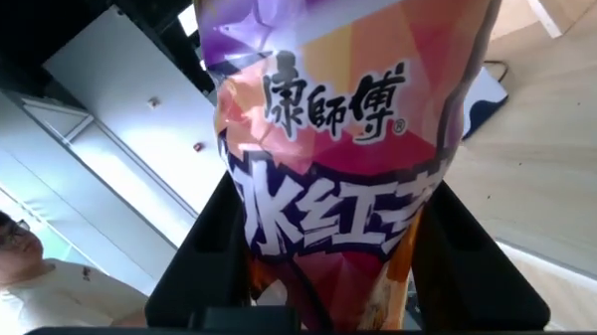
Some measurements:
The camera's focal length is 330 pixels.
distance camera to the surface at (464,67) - 0.060 metres
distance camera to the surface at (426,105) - 0.060 metres
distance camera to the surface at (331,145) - 0.061 metres
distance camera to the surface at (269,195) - 0.069 metres
